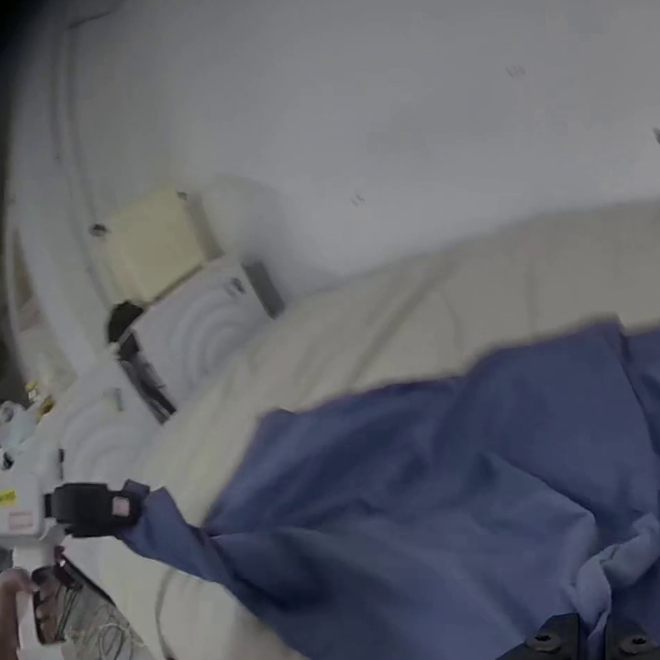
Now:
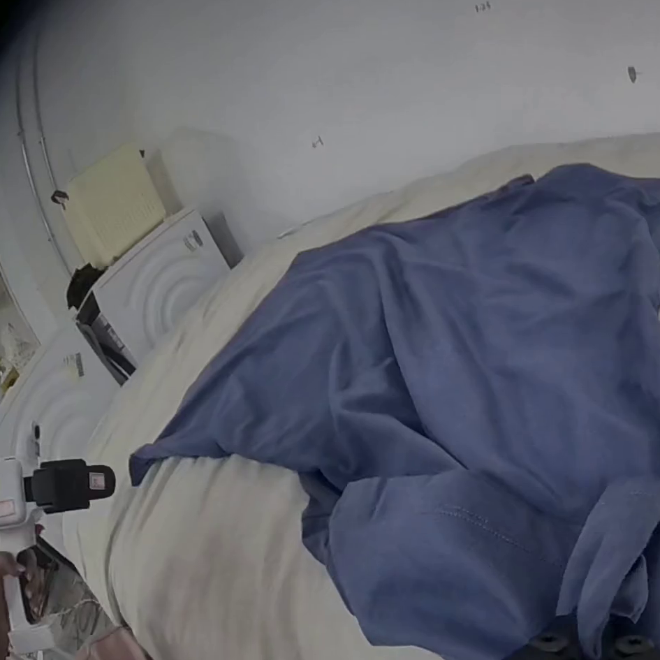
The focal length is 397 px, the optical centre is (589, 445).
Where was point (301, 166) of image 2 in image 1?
[341, 222]
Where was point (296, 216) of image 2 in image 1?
[337, 270]
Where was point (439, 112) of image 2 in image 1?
[475, 175]
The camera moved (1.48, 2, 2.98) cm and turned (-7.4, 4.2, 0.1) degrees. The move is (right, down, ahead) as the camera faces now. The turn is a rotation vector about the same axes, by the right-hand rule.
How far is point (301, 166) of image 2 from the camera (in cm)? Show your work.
Match in image 1: (341, 222)
Lens distortion: too large to triangulate
Estimated depth ≈ 86.9 cm
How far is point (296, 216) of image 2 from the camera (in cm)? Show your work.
Match in image 1: (337, 270)
Lens distortion: too large to triangulate
Estimated depth ≈ 101.0 cm
